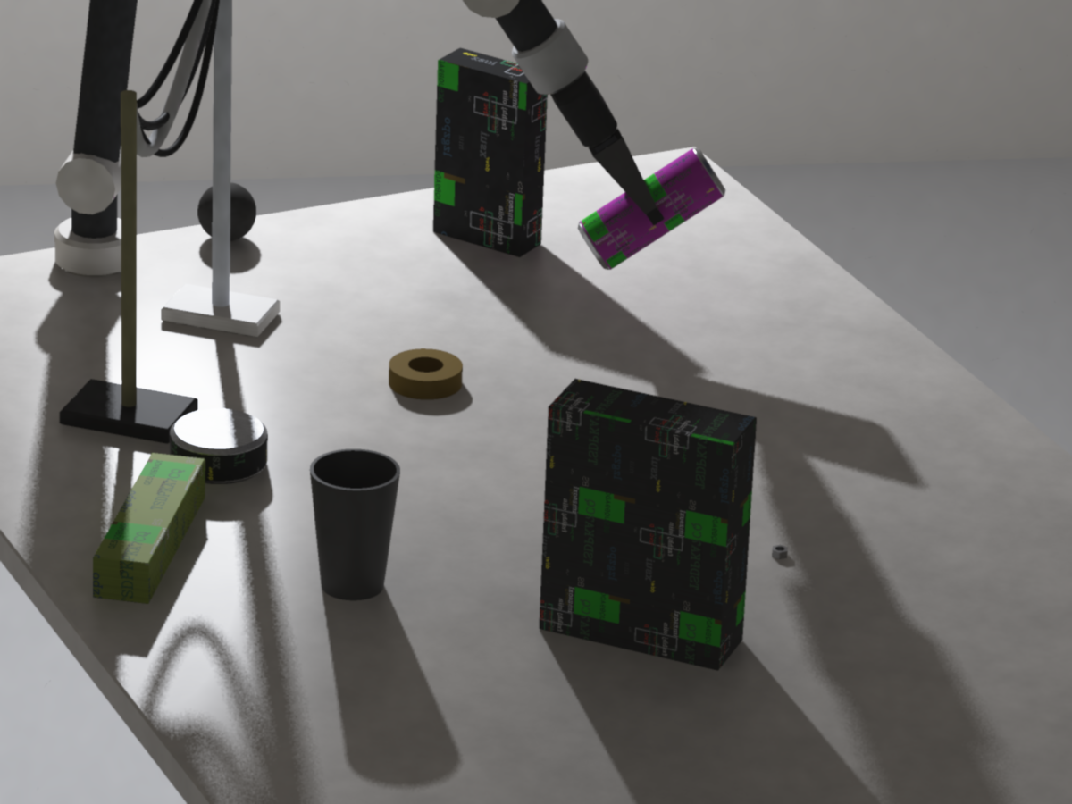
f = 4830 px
- Estimate the camera's range to the spot at pixel x=161, y=545.
- 4.01 m
- If I drew a straight line from the box near x=489, y=154 to the nut near x=779, y=551, how long would it be?
- 0.67 m
- Find the distance between the cup near x=354, y=520 and the camera.
- 3.96 m
- Could you estimate how far the nut near x=779, y=551 is from the camera?
- 4.10 m
